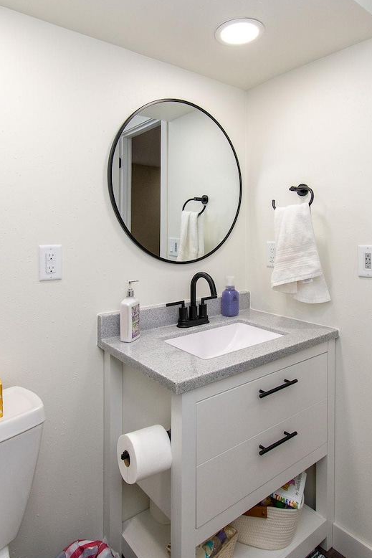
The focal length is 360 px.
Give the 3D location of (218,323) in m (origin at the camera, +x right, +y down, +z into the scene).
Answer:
(0.14, 0.20, 1.64)

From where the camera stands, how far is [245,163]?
6.16ft

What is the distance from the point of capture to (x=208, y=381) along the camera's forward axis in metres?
1.08

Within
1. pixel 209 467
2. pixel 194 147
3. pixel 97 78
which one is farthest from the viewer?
pixel 194 147

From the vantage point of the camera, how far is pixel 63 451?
53.9 inches

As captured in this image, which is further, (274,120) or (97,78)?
(274,120)

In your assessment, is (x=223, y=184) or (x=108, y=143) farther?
(x=223, y=184)

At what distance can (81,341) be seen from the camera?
4.53 ft

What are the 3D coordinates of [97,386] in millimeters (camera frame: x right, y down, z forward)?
(-346, 416, 1436)

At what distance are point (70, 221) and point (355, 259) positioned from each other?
3.69ft

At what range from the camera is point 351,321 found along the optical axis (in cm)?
149

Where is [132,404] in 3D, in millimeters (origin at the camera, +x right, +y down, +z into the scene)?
(-207, 486, 1433)

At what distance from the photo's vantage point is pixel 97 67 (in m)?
1.34

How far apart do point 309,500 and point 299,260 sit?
1076mm

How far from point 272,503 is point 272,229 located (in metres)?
1.16

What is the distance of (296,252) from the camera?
152cm

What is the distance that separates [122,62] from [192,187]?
0.59 meters

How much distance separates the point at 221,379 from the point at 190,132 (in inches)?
43.6

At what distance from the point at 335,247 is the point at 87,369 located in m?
1.12

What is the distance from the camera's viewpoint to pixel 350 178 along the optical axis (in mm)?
1441

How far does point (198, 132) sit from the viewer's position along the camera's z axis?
65.4 inches

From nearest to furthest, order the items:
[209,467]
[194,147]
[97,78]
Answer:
1. [209,467]
2. [97,78]
3. [194,147]
